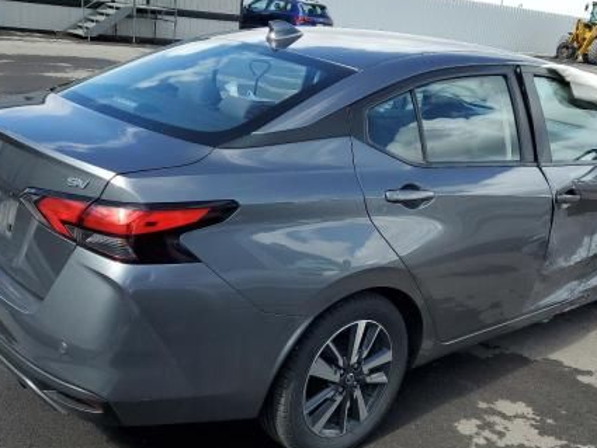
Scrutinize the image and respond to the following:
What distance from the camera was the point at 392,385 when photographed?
123 inches

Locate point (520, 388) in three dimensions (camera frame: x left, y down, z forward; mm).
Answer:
(-1120, 829, 3693)

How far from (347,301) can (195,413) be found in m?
0.68

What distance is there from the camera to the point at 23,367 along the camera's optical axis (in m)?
2.53

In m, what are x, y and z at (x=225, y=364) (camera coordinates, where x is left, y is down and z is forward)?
(0.25, 0.47, 2.49)

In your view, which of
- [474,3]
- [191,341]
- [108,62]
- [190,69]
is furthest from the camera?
[474,3]

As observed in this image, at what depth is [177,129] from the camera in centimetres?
271

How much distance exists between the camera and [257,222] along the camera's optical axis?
2.47m

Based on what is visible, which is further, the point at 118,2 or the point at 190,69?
the point at 118,2

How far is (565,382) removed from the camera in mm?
3796

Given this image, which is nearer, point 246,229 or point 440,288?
point 246,229

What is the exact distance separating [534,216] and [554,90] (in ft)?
2.51

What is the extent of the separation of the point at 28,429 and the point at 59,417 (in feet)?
0.45

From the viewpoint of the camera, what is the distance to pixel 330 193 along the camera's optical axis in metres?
2.66

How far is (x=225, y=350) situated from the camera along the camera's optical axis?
2478 millimetres

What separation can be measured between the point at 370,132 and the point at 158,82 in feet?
3.33

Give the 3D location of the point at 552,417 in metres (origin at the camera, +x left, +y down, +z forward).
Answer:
(-1.20, 0.92, 3.45)

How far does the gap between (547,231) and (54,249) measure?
7.45 ft

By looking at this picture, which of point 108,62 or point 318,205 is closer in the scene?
point 318,205

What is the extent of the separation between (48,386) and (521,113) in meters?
2.41

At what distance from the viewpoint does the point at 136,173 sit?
2352mm

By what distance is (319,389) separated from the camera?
2884 mm

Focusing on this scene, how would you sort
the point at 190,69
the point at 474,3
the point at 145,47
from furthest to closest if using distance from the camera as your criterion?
the point at 474,3
the point at 145,47
the point at 190,69
